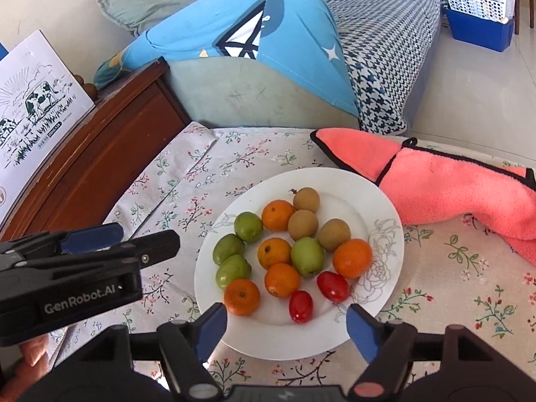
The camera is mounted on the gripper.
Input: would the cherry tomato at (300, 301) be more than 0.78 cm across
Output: Yep
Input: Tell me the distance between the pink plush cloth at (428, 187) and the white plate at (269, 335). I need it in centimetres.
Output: Approx. 18.7 cm
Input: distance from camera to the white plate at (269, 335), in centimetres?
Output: Approx. 22.0 cm
